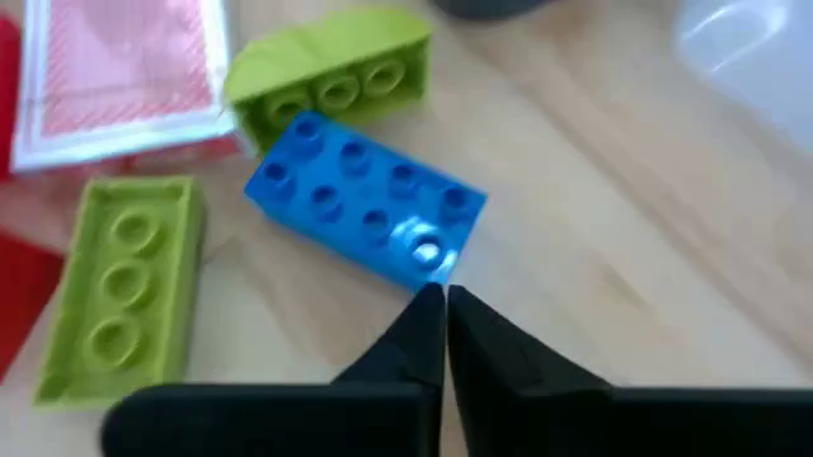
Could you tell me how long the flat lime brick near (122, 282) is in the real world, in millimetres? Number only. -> 64
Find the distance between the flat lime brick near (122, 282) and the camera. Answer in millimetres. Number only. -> 118
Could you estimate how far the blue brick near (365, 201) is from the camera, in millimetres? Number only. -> 117
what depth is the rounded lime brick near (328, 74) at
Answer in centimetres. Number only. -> 13.0
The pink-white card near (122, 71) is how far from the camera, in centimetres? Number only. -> 13.4
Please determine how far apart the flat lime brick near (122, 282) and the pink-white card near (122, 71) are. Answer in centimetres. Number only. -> 6.9
